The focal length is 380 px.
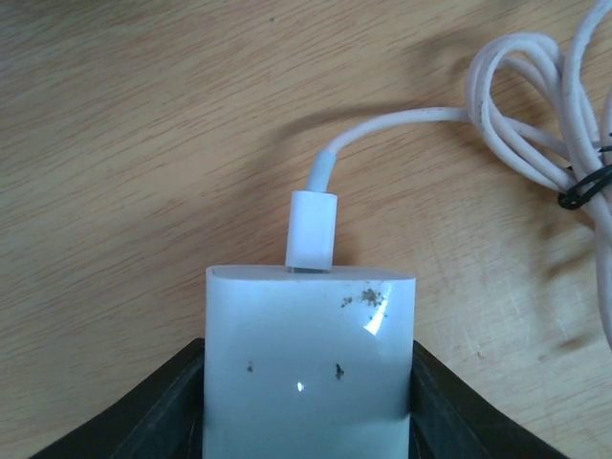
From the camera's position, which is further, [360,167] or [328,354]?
[360,167]

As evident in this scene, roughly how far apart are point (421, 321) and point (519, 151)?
0.162 ft

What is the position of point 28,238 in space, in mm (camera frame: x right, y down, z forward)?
(-74, 3, 100)

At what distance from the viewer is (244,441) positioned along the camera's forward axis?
0.230 ft

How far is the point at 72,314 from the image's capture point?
0.10 m

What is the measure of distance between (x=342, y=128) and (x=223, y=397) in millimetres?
69

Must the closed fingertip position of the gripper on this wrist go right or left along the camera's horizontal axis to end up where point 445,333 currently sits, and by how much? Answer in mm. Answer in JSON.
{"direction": "right", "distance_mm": 38}

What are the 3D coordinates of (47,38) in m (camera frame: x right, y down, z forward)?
(-0.066, -0.049, 0.096)

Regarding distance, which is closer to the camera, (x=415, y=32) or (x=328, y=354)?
(x=328, y=354)

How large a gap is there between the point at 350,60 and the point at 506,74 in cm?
4.1

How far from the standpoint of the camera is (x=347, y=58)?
96 mm

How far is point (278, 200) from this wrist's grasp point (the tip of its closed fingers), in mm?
42

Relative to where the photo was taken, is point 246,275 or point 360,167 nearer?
point 246,275

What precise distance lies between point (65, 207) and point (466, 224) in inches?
4.23

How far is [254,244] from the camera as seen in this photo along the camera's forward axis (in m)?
0.10

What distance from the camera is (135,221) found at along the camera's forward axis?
0.10 meters

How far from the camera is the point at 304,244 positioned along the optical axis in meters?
0.08

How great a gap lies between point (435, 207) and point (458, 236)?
0.01 m

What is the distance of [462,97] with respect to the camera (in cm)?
9.7

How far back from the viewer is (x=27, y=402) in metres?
0.10

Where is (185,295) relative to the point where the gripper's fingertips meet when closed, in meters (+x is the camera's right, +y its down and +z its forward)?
(-0.033, -0.015, 0.006)

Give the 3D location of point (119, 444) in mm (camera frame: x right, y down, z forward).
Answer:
(-27, 32, 54)

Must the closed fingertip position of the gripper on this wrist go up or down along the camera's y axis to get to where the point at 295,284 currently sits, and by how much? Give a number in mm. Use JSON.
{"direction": "up", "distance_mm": 23}

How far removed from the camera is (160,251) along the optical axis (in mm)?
101
